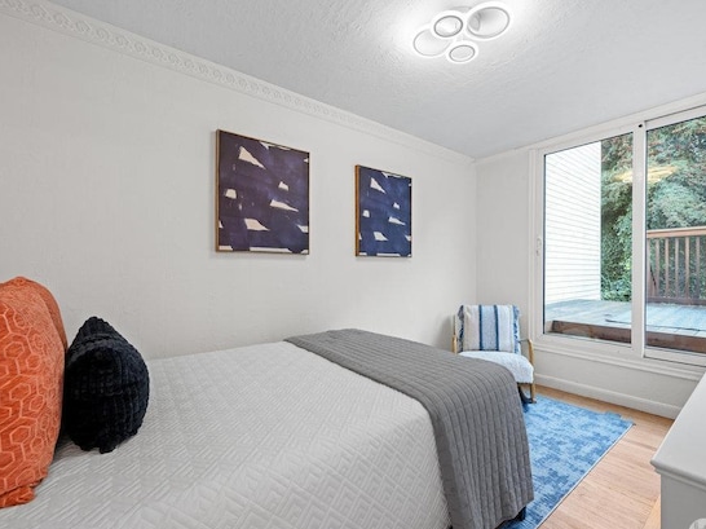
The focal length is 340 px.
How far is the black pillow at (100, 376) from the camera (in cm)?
94.6
